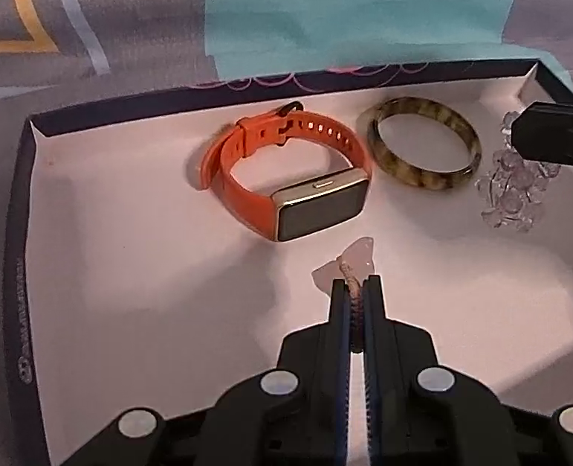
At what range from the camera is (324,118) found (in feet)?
0.689

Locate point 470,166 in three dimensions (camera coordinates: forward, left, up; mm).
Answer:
(213, -92, 32)

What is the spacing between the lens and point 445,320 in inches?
6.86

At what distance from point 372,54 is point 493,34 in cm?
13.4

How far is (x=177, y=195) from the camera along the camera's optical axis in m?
0.198

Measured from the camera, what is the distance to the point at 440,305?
6.99 inches

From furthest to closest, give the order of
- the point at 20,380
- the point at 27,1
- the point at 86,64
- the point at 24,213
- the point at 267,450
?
1. the point at 86,64
2. the point at 27,1
3. the point at 24,213
4. the point at 20,380
5. the point at 267,450

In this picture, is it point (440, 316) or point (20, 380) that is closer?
point (20, 380)

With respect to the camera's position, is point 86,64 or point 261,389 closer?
point 261,389

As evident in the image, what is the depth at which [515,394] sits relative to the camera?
15.6cm

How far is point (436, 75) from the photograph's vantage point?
0.235 metres

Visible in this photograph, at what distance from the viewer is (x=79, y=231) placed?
7.18 inches

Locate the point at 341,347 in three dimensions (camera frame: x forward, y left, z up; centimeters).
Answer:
(9.6, -1.1, -2.5)

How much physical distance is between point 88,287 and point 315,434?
0.126 metres

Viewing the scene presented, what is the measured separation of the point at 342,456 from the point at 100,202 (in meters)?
0.159

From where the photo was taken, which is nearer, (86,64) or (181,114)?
(181,114)

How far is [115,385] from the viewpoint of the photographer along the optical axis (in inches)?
5.85

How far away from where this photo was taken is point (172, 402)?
148 millimetres

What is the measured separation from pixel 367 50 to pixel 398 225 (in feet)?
0.512

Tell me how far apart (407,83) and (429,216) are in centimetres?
8.0

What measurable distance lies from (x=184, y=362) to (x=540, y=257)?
0.541ft

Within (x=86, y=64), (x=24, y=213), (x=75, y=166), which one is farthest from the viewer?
(x=86, y=64)

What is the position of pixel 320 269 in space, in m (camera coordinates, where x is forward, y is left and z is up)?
(0.176, -0.013, -0.014)
